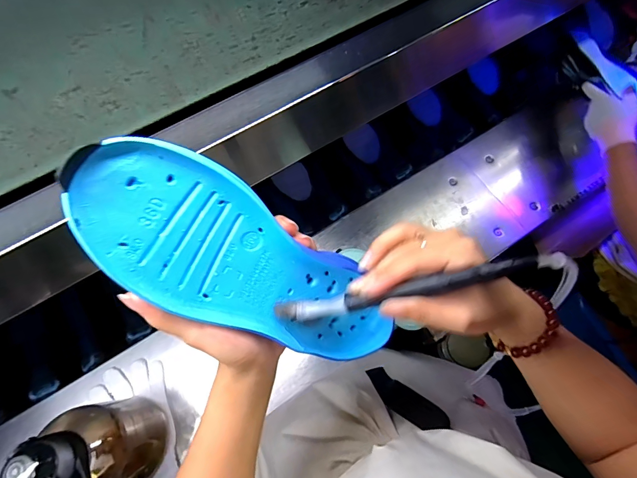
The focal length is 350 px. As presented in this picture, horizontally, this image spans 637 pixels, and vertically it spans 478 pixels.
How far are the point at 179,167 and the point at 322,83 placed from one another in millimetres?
179

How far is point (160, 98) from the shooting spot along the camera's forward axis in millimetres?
331

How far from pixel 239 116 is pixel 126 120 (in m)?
0.11

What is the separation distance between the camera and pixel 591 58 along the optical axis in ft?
2.15

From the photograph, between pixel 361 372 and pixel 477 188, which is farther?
pixel 477 188

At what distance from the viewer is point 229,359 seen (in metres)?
0.26

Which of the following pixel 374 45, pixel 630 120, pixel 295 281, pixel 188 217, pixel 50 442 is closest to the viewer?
pixel 188 217

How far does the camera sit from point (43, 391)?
0.67 metres

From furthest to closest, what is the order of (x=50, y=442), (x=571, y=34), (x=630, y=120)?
(x=571, y=34) > (x=630, y=120) > (x=50, y=442)

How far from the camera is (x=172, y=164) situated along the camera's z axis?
212mm

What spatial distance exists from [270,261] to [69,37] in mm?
342

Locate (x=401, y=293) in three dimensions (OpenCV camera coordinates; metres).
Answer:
(0.056, 0.036, 0.236)

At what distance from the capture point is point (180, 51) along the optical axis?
0.35 m

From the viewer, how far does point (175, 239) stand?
0.23 meters

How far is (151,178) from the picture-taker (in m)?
0.21

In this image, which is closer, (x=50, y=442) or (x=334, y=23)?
(x=334, y=23)

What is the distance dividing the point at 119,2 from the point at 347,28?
0.26 m

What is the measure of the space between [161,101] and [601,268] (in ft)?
3.16

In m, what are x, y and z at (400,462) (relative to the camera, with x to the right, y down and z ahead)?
(0.059, 0.161, 0.262)

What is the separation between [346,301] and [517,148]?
0.74m

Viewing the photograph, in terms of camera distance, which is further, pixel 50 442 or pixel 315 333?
pixel 50 442

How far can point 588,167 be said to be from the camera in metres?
0.74

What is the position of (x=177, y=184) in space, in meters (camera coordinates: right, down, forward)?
(-0.088, -0.034, 0.218)
